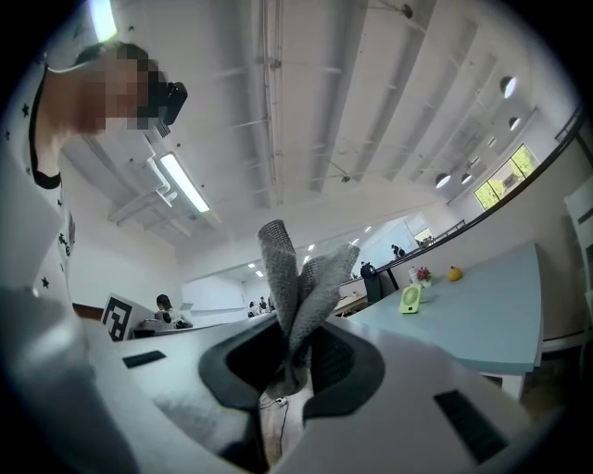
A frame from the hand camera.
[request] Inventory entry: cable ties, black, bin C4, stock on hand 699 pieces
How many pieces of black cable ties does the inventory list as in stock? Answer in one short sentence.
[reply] The inventory lists 699 pieces in stock.
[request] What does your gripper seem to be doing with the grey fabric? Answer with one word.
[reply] Grasping
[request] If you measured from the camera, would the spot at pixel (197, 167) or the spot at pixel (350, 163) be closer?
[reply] spot at pixel (197, 167)
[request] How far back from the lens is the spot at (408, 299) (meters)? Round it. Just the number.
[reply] 0.6
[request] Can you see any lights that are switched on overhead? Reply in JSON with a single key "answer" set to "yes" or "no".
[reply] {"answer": "yes"}
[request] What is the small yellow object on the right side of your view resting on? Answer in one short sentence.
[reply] It is resting on the pale blue-grey tabletop.
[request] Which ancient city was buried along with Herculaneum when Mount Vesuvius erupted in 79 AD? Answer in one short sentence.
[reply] Pompeii was buried along with Herculaneum in that eruption.
